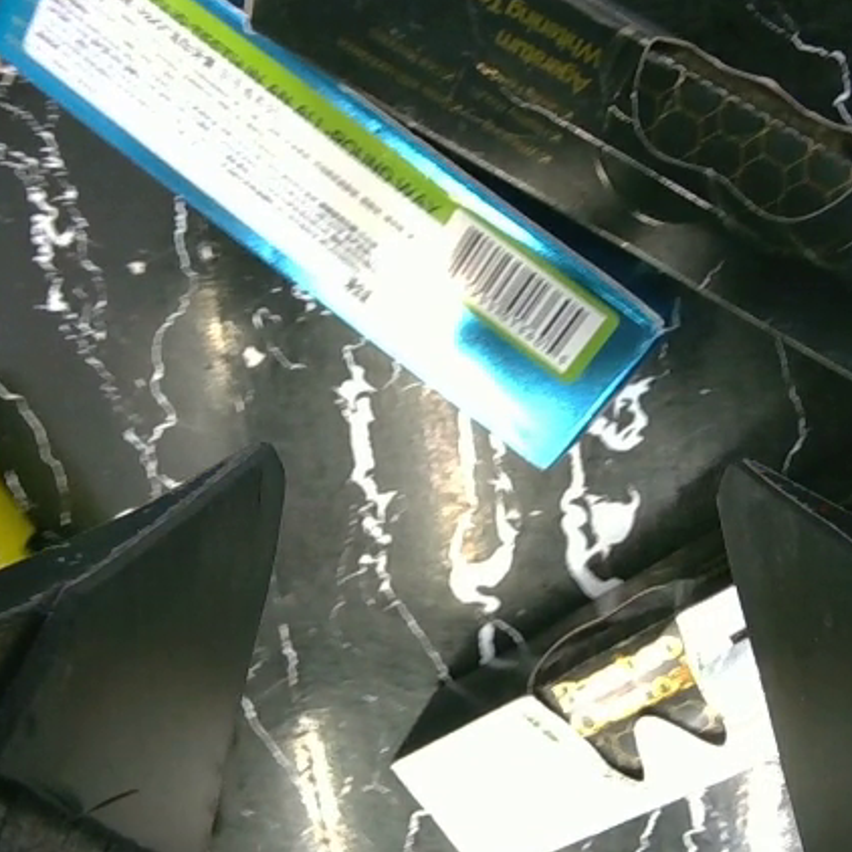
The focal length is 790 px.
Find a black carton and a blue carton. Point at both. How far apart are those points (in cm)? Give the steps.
Black carton: pixel (828, 239), depth ≈ 15.6 cm
Blue carton: pixel (120, 1), depth ≈ 18.9 cm
Offset across the image ≈ 17.0 cm
Depth offset = 18.9 - 15.6 = 3.3 cm
Total distance = √(offset across the image² + depth offset²) = √(17.0² + 3.3²) = 17.3 cm
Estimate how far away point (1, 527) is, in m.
0.287
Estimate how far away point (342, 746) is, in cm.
29.0
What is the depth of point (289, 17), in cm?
17.2
